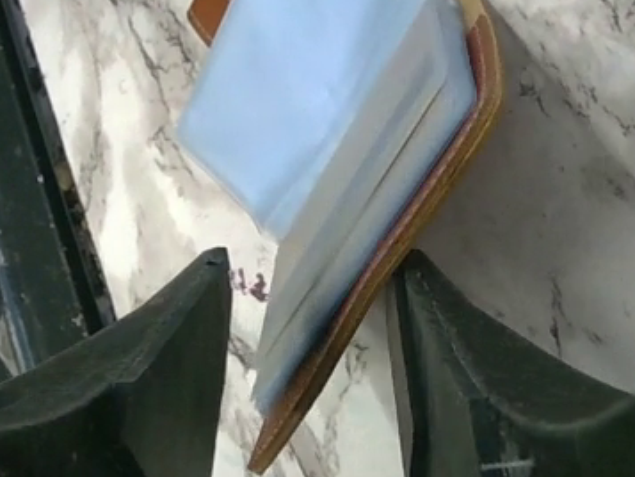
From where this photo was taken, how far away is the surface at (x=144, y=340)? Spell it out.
Ten centimetres
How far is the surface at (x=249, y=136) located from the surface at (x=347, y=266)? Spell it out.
Eight centimetres
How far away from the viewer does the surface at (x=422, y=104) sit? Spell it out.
Fourteen centimetres
